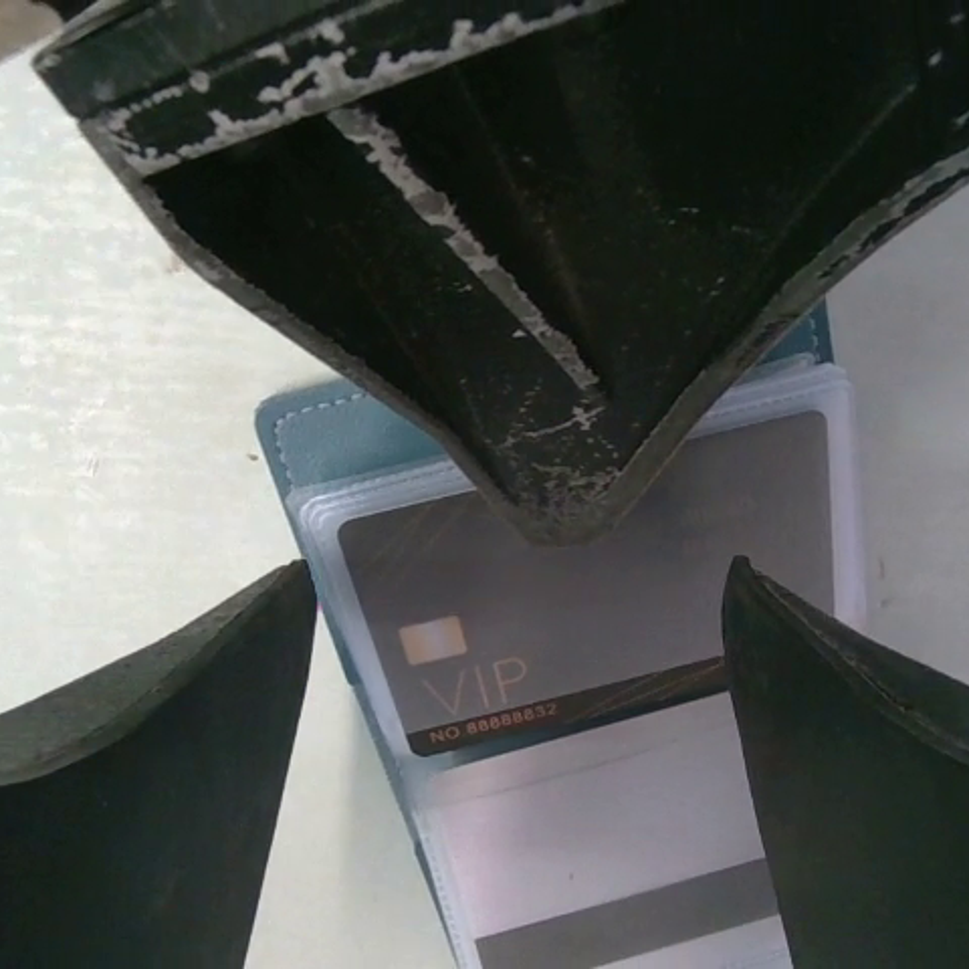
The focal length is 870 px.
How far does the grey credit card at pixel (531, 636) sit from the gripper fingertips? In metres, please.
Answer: 0.016 metres
